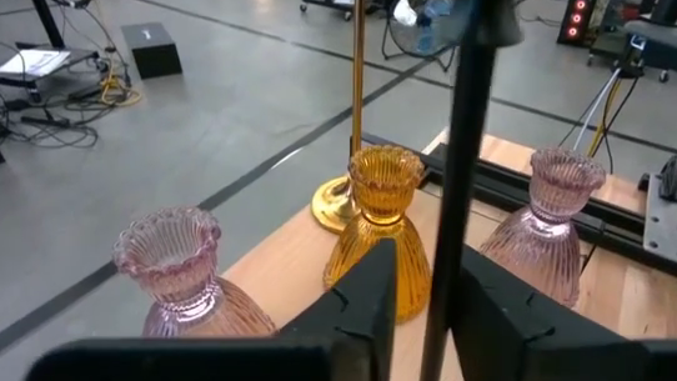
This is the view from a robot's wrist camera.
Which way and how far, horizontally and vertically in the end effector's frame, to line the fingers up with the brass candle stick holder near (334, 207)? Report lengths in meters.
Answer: 0.047 metres to the left, 0.063 metres down
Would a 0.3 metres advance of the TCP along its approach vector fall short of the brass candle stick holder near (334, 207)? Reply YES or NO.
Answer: NO
